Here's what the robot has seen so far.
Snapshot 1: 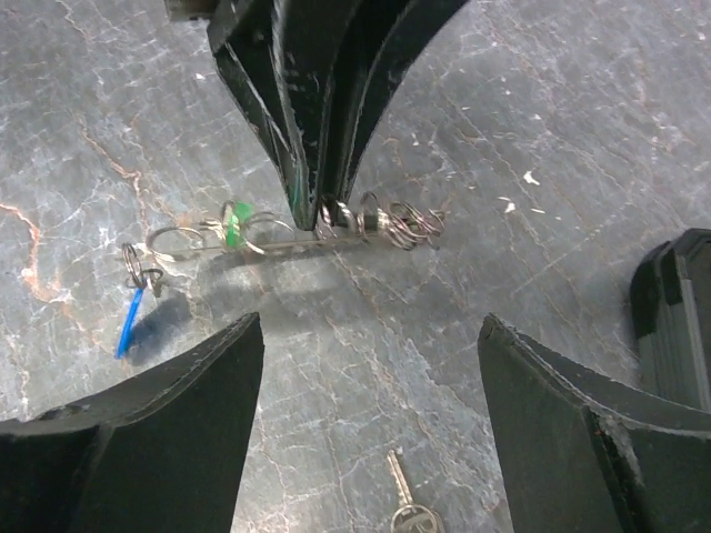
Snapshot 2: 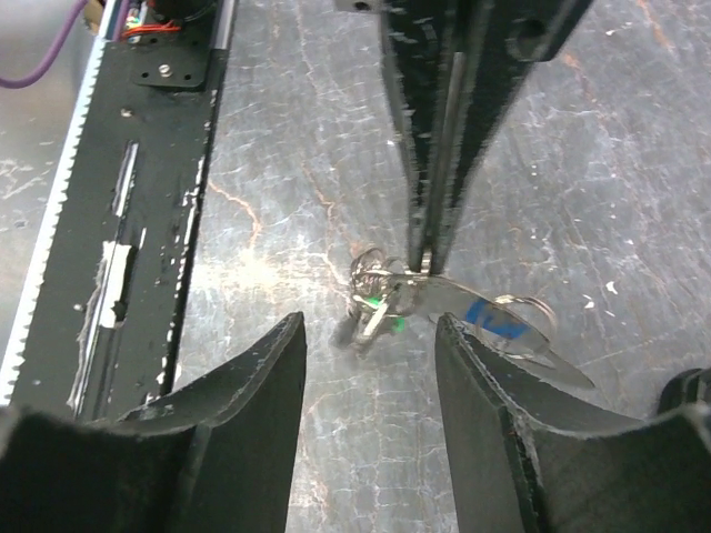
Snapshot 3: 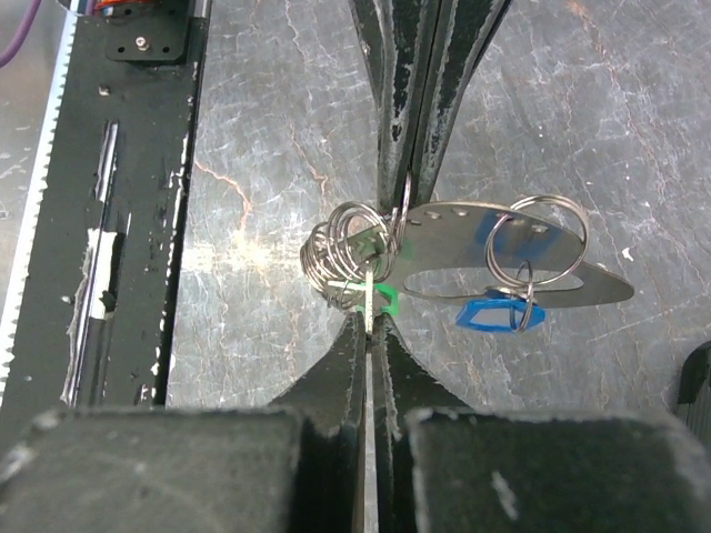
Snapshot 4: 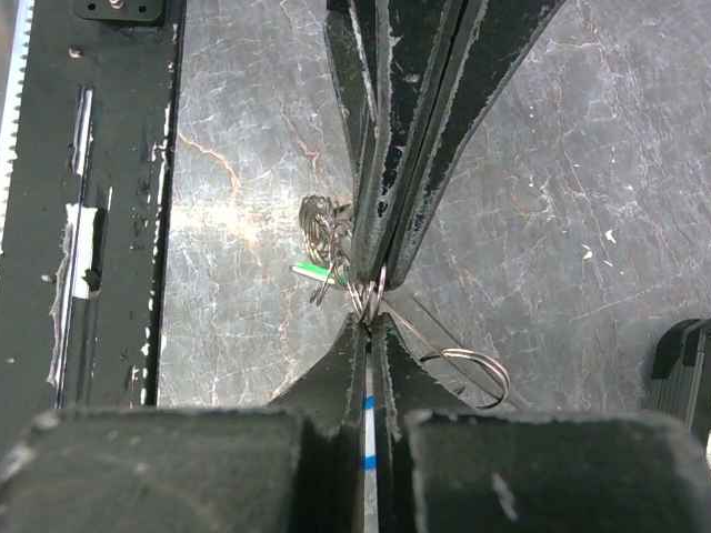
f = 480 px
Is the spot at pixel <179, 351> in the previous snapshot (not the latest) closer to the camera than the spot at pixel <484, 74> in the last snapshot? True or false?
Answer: false
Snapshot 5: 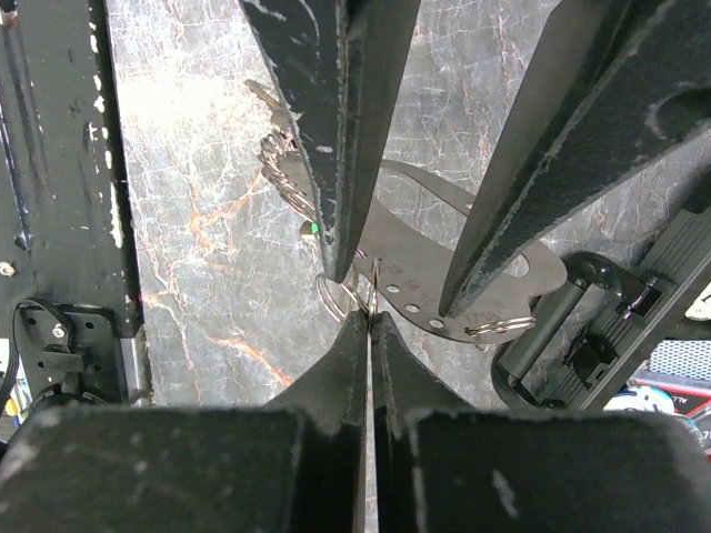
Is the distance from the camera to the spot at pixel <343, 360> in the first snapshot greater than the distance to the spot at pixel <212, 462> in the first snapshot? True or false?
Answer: true
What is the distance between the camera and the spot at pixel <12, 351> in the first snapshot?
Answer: approx. 27.1 centimetres
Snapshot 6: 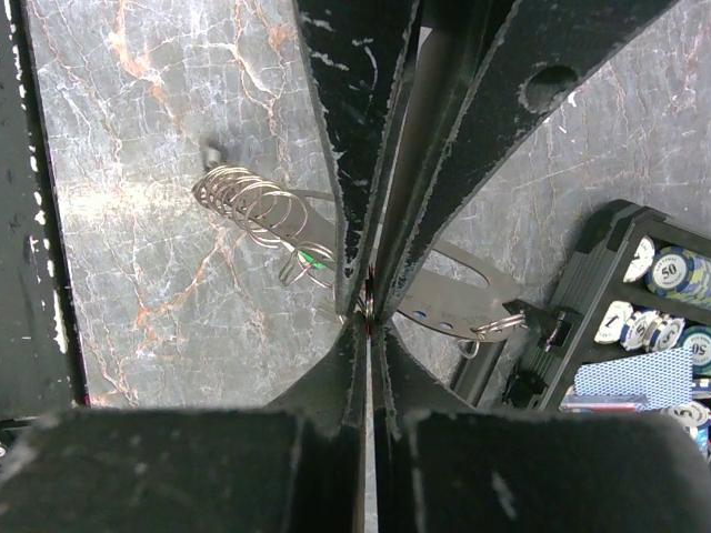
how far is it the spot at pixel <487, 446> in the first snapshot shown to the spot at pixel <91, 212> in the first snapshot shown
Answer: approx. 26.6 centimetres
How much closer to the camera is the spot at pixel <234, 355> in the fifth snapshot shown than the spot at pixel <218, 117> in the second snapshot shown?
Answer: 6.9 centimetres
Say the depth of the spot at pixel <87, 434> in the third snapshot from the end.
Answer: approx. 3.4 centimetres
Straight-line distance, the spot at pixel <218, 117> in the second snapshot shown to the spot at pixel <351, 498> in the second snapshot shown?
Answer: approx. 34.7 centimetres
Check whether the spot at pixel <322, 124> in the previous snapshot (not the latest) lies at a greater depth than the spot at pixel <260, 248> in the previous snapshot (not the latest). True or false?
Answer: false
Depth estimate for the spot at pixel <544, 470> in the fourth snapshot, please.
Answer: approx. 3.1 centimetres
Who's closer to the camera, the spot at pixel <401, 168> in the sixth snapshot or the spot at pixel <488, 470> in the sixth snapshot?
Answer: the spot at pixel <488, 470> in the sixth snapshot
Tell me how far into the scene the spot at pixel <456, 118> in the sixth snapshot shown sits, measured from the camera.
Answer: approx. 8.3 centimetres
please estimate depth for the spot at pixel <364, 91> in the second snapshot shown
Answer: approx. 45.4 centimetres
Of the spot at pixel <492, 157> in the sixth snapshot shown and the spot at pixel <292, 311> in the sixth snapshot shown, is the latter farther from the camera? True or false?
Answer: true
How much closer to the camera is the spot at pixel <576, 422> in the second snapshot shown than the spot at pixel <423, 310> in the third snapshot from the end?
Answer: 30.0 centimetres
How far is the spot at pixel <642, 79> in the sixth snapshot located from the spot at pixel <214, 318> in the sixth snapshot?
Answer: approx. 36.6 centimetres
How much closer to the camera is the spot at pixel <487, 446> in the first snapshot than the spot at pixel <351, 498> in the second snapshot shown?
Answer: 9.7 centimetres
